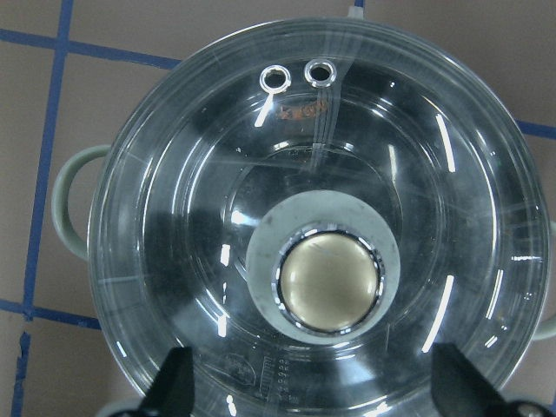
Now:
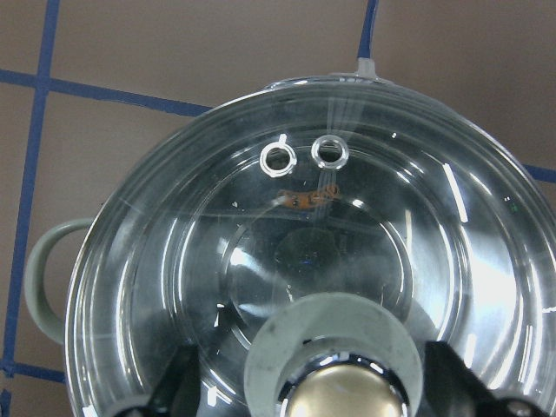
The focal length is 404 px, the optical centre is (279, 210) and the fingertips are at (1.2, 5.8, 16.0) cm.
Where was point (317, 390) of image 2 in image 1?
[306, 254]
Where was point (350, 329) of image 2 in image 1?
[336, 217]
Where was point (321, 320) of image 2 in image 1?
[312, 211]
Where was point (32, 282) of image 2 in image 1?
[58, 203]
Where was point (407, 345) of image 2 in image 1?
[386, 235]
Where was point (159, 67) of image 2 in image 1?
[169, 29]
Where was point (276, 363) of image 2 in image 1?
[273, 251]
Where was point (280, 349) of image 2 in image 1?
[276, 238]
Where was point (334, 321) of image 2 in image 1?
[322, 212]
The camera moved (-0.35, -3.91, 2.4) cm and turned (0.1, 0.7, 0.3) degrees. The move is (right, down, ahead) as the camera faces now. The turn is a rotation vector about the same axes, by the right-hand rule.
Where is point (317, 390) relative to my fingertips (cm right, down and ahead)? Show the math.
In image 1: (306, 254)
Lens distortion: small
Without the rotation = (306, 254) rotated by (-0.1, -0.7, -0.3) degrees = (301, 255)
Disparity in y = 255 − 390 = -135 px
Pixels from centre = 255 − 210 = 45 px
Depth = (focal length × move down − pixels from centre × move ahead) ÷ disparity = (404 × (-3.91) − 45 × 2.4) ÷ (-135) = (-1579.64 − 108) ÷ (-135) = -1687.64 ÷ (-135) = 12.5 cm
Right of the camera = (x − centre x) × depth ÷ focal length = (317 − 279) × 12.5 ÷ 404 = 1.2 cm
Down from the camera = (y − centre y) × depth ÷ focal length = (390 − 210) × 12.5 ÷ 404 = 5.6 cm
From the fingertips = (right, down, depth) − fingertips = (1.2, 5.6, 12.5) − (1.2, 5.8, 16.0) = (0.0, -0.2, -3.5) cm
Between the fingers? maybe
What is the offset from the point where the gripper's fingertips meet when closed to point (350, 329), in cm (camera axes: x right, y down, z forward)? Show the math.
In image 1: (336, 217)
Lens distortion: small
Without the rotation = (336, 217) rotated by (-0.1, -0.7, -0.3) degrees = (331, 217)
Disparity in y = 217 − 329 = -112 px
Pixels from centre = 217 − 210 = 7 px
Depth = (focal length × move down − pixels from centre × move ahead) ÷ disparity = (404 × (-3.91) − 7 × 2.4) ÷ (-112) = (-1579.64 − 16.8) ÷ (-112) = -1596.44 ÷ (-112) = 14.3 cm
Right of the camera = (x − centre x) × depth ÷ focal length = (350 − 279) × 14.3 ÷ 404 = 2.5 cm
Down from the camera = (y − centre y) × depth ÷ focal length = (329 − 210) × 14.3 ÷ 404 = 4.2 cm
From the fingertips = (right, down, depth) − fingertips = (2.5, 4.2, 14.3) − (1.2, 5.8, 16.0) = (1.3, -1.6, -1.7) cm
Between the fingers? maybe
